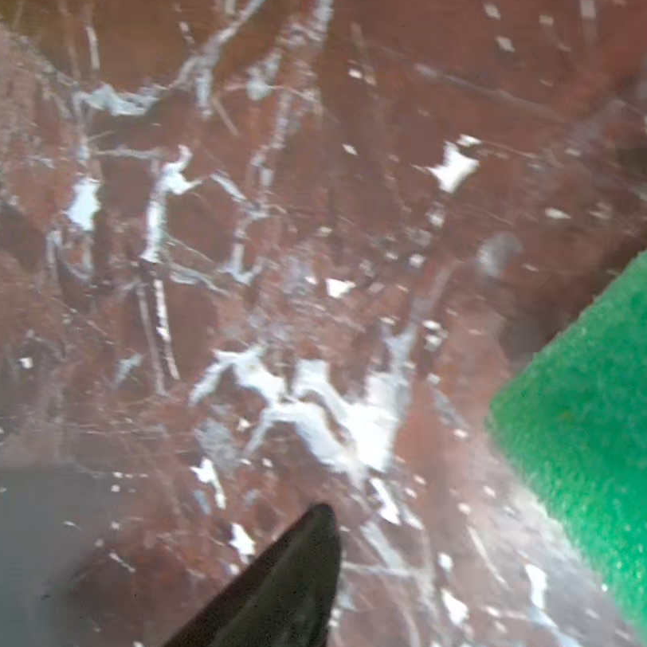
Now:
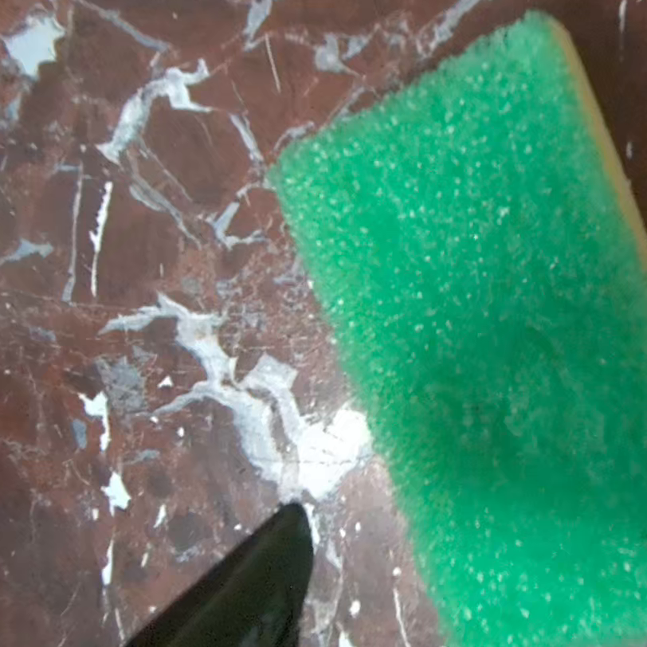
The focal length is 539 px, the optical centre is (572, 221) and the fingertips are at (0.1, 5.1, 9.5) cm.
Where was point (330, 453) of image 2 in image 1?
[379, 422]
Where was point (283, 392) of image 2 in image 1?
[323, 386]
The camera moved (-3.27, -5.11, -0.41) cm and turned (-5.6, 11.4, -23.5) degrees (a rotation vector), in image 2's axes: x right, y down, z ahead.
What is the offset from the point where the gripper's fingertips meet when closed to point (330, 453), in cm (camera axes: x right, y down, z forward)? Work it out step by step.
In image 1: (379, 422)
Lens distortion: small
Without the rotation = (379, 422) rotated by (5.6, -11.4, 23.5) degrees = (194, 261)
Parallax in y = 261 − 453 = -192 px
Pixels from centre = 261 − 221 = 40 px
Depth = (focal length × move down − pixels from centre × move ahead) ÷ parallax = (539 × (-5.11) − 40 × (-0.41)) ÷ (-192) = (-2754.29 − (-16.4)) ÷ (-192) = -2737.89 ÷ (-192) = 14.3 cm
Right of the camera ≈ -6.4 cm
Down from the camera ≈ 5.7 cm
From the fingertips = (right, down, depth) − fingertips = (-6.4, 5.7, 14.3) − (0.1, 5.1, 9.5) = (-6.5, 0.6, 4.8) cm
Between the fingers? no
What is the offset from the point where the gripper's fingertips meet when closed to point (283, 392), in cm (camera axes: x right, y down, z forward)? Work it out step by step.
In image 1: (323, 386)
Lens distortion: small
Without the rotation = (323, 386) rotated by (5.6, -11.4, 23.5) degrees = (144, 201)
Parallax in y = 201 − 392 = -191 px
Pixels from centre = 201 − 221 = -20 px
Depth = (focal length × move down − pixels from centre × move ahead) ÷ parallax = (539 × (-5.11) − (-20) × (-0.41)) ÷ (-191) = (-2754.29 − 8.2) ÷ (-191) = -2762.49 ÷ (-191) = 14.5 cm
Right of the camera ≈ -7.8 cm
Down from the camera ≈ 4.3 cm
From the fingertips = (right, down, depth) − fingertips = (-7.8, 4.3, 14.5) − (0.1, 5.1, 9.5) = (-7.9, -0.8, 5.0) cm
Between the fingers? no
